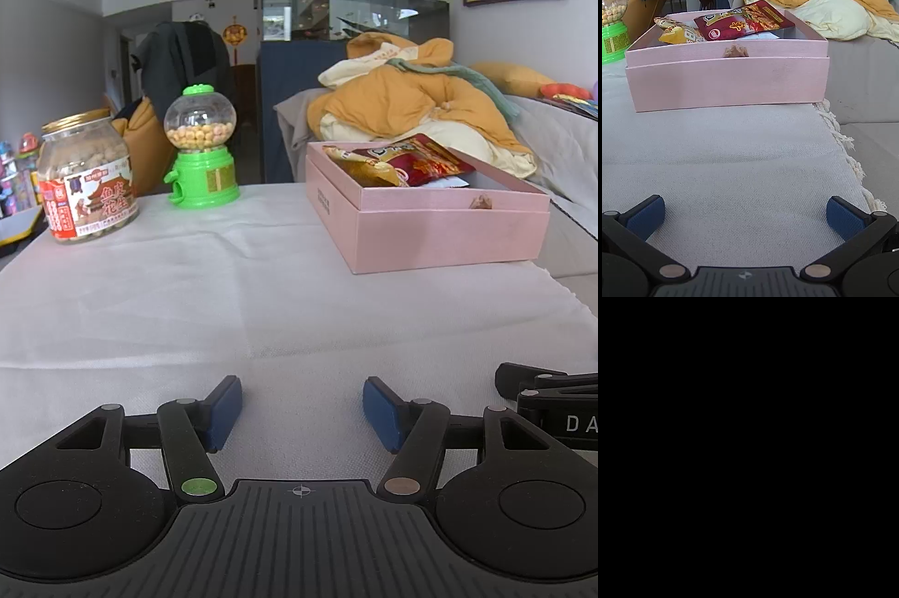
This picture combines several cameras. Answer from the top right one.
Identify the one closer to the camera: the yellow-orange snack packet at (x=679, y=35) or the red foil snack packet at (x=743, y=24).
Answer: the yellow-orange snack packet
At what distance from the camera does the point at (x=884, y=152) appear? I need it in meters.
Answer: 0.307m
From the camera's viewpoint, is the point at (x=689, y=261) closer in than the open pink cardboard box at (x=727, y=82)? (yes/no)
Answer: yes
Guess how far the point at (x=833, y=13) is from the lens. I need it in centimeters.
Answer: 63.7cm
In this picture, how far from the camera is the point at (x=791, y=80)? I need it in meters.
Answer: 0.224m
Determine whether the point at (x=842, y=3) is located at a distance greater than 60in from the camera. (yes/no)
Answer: no
